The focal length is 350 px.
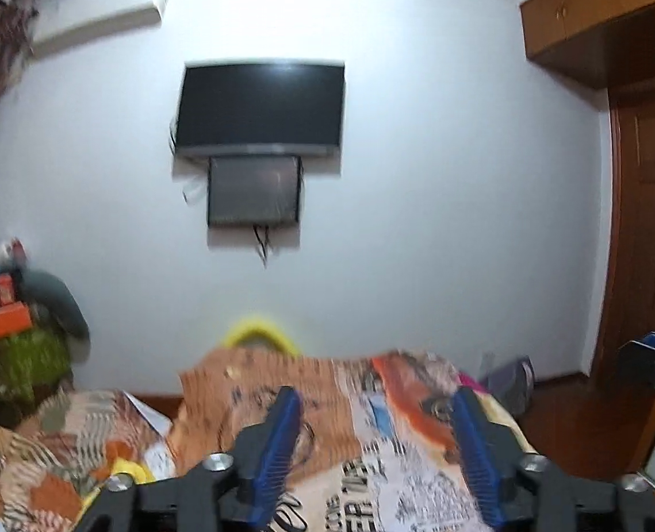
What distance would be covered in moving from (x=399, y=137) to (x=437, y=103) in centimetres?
28.9

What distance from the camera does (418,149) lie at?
158.6 centimetres

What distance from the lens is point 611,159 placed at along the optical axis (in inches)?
64.70

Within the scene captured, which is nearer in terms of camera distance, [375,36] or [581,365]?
[375,36]

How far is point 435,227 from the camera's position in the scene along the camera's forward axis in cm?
164.2

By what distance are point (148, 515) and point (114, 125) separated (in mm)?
1811

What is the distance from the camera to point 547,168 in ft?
5.522

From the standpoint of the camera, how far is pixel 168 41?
4.476 feet

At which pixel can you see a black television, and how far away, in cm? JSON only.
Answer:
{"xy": [260, 108], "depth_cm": 140.5}

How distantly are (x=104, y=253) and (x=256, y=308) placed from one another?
0.806m

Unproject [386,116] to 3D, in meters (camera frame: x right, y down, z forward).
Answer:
(0.257, -0.712, 1.549)

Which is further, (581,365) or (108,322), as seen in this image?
(581,365)

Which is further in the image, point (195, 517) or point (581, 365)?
point (581, 365)

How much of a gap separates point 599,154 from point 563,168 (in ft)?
1.335

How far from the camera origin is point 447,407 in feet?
2.632

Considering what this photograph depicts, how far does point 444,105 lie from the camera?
1.573 metres

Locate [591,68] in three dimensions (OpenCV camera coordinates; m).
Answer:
(1.462, -1.242, 1.396)

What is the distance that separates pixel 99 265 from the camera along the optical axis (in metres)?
1.440
